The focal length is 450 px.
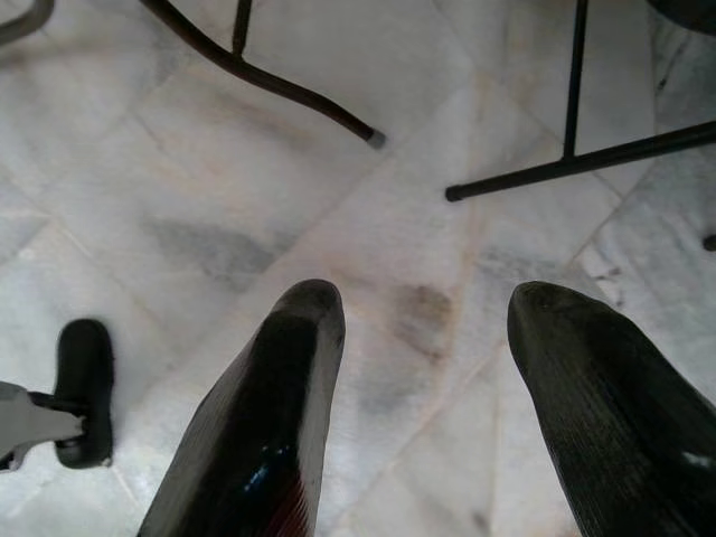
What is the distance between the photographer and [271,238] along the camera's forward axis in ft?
2.195

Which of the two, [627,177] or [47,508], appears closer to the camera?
[47,508]

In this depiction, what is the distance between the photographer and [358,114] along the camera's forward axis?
27.72 inches

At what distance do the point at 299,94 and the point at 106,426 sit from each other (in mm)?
514

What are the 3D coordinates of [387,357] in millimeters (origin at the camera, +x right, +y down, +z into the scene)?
(43, 138, 661)

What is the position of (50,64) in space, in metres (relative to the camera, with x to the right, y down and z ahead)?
(-0.468, -0.303, 0.688)

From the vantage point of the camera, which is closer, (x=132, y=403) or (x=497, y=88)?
(x=132, y=403)

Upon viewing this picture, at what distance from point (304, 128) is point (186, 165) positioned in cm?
18.6

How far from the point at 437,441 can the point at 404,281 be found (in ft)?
0.772

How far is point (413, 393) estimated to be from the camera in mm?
657

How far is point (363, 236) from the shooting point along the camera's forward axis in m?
0.679

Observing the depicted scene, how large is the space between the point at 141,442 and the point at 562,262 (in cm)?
67.1

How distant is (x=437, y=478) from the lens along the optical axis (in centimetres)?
64.5

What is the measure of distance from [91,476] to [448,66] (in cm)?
80.6

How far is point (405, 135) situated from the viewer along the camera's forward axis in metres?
0.705

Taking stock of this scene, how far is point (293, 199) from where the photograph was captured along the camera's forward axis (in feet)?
2.226

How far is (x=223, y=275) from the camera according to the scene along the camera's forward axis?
0.658m

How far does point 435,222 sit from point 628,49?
1.652 feet

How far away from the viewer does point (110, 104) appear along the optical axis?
0.682 meters

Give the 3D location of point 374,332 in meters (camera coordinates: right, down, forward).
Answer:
(0.023, 0.102, 0.664)

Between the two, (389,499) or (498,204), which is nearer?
(389,499)
